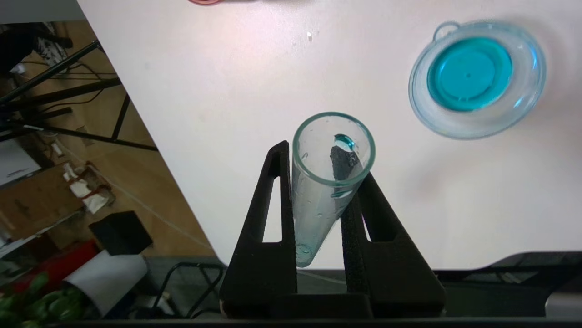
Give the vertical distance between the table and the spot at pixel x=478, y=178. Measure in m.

0.000 m.

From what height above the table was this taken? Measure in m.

0.302 m.

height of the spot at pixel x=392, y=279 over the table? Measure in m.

0.246 m.

